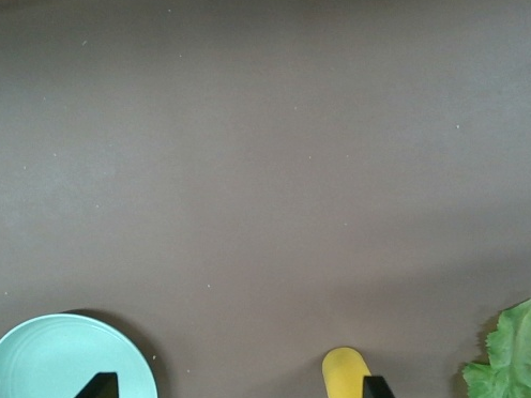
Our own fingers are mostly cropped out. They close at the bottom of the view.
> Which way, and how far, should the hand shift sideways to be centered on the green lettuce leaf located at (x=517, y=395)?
The lateral move that lines the hand up with the green lettuce leaf located at (x=517, y=395) is 28.9 cm to the right.
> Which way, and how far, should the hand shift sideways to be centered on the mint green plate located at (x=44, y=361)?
The lateral move that lines the hand up with the mint green plate located at (x=44, y=361) is 24.5 cm to the left.
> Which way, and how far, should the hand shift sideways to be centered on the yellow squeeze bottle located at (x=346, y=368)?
The lateral move that lines the hand up with the yellow squeeze bottle located at (x=346, y=368) is 8.8 cm to the right.
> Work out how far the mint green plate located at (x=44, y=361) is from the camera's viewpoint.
From the viewpoint of this photo, the mint green plate located at (x=44, y=361) is 46.9 cm away.
